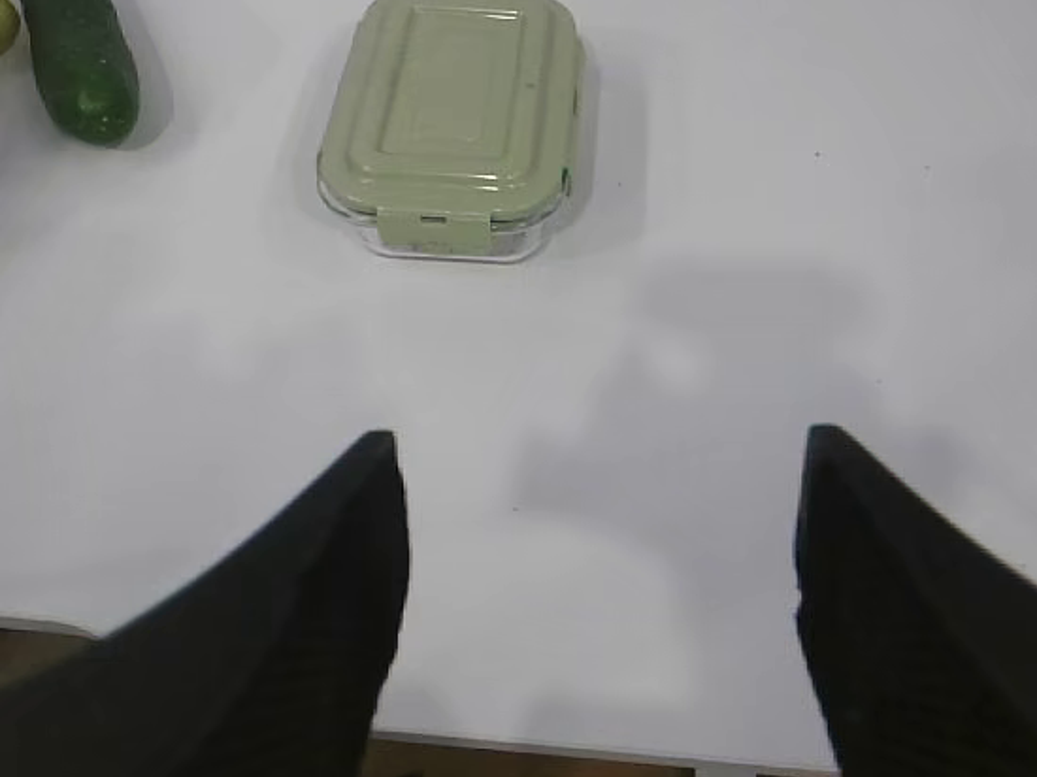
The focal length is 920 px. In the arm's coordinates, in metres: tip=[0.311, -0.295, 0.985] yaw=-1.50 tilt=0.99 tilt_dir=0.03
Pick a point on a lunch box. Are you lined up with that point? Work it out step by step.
Lunch box: pixel (447, 117)
Going straight down, the gripper lands at: (553, 734)
Gap right in the image ≈ -0.049 m
Gap up in the image ≈ 0.231 m
Image right, in the arm's axes = (cos(yaw), sin(yaw)) = (cos(-1.50), sin(-1.50)) = (0.071, -0.997)
Image up, in the arm's axes = (-sin(yaw), cos(yaw)) = (0.997, 0.071)
Move = gap right × image right + gap up × image up = -0.049 × (0.071, -0.997) + 0.231 × (0.997, 0.071) = (0.227, 0.065) m
Goal = tip + move = (0.311, -0.295) + (0.227, 0.065) = (0.538, -0.230) m
Distance to move = √(0.227² + 0.065²) = 0.236 m
Lined up (within 0.02 m)? 0.236 ≥ 0.02, so no
